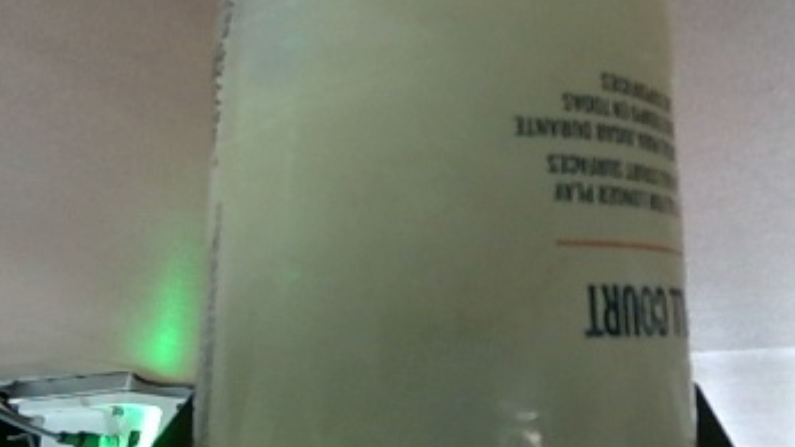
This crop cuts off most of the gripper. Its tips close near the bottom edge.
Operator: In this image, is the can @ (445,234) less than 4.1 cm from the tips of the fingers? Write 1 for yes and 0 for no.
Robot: 0
